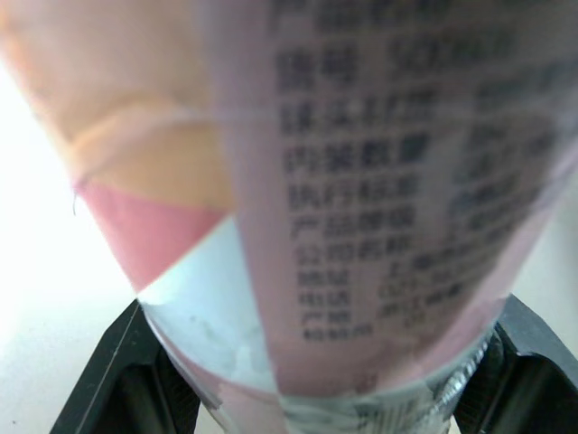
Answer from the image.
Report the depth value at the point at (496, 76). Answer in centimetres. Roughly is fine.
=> 4
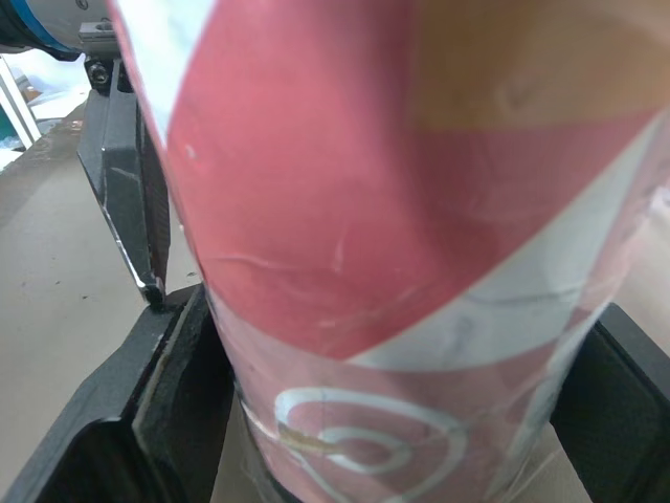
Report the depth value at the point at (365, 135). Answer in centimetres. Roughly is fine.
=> 5
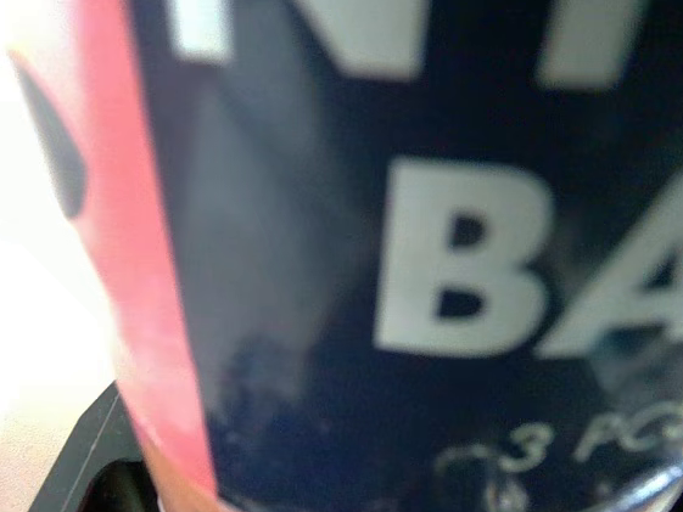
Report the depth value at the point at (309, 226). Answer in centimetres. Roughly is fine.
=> 4
